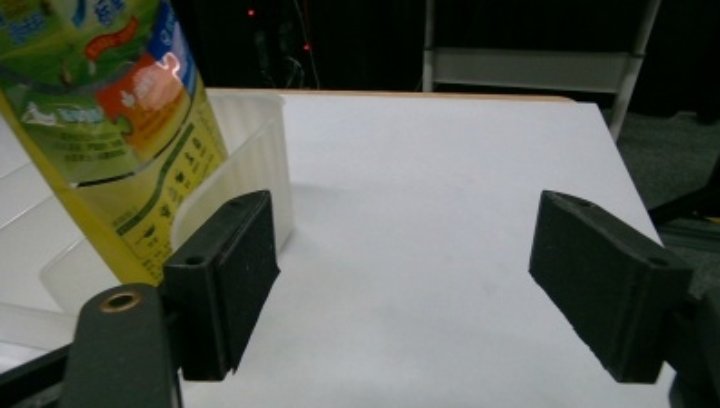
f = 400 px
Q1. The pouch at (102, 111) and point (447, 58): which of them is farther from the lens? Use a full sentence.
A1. Of the pair the pouch at (102, 111) and point (447, 58), the one farther out is point (447, 58).

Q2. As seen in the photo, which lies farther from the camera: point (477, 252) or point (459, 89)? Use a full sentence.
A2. For point (477, 252) versus point (459, 89), the deeper object is point (459, 89).

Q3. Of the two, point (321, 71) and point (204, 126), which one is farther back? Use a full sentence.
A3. Between point (204, 126) and point (321, 71), the one that lies farther from the camera is point (321, 71).

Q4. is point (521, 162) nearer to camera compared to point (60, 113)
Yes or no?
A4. no

